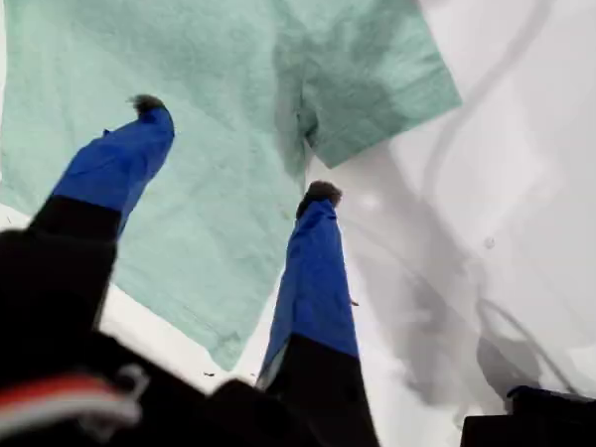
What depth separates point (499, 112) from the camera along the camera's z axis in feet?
0.85

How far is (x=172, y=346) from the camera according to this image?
416 mm

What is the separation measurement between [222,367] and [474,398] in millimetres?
193

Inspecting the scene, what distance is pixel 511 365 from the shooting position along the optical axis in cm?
29.8

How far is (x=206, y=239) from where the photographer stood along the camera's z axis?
1.183ft

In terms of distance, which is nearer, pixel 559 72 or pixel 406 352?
pixel 559 72

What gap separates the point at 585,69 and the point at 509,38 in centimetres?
3.9

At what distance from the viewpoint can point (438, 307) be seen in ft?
1.00

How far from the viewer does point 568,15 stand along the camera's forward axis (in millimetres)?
234

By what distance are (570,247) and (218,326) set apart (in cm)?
25.2

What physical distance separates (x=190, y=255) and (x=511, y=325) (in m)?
0.23

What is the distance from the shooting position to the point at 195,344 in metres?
0.40

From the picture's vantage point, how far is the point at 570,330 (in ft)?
0.91

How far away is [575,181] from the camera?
10.02 inches

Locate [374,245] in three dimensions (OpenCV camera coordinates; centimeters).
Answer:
(4.9, 1.4, 30.9)

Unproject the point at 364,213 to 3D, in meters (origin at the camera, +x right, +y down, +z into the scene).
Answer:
(0.041, -0.007, 0.305)

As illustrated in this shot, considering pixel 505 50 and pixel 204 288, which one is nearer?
pixel 505 50

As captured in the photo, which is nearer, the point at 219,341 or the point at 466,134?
the point at 466,134

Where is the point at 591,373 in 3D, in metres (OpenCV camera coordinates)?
(0.168, 0.086, 0.281)

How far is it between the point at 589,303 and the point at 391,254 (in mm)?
110

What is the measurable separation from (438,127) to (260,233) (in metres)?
0.14
